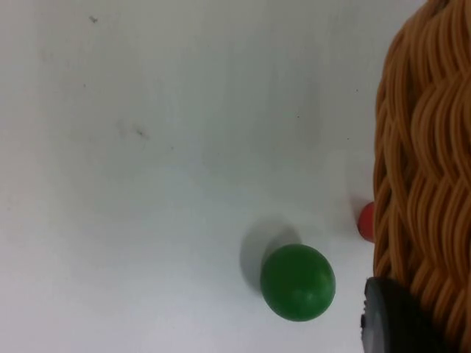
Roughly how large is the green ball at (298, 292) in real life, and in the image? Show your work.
True span ≈ 4.2 cm
Opposite edges: (298, 244), (298, 321)
Span in the image = 321 − 244 = 77 px
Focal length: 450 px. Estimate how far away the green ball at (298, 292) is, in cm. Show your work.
Depth = focal length × true span / span in the image = 450 × 4.2 / 77 = 24.5 cm
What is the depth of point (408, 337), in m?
0.08
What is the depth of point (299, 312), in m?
0.25
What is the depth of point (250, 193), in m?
0.27
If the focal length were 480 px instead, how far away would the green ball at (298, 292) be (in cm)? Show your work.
Depth = focal length × true span / span in the image = 480 × 4.2 / 77 = 26.2 cm
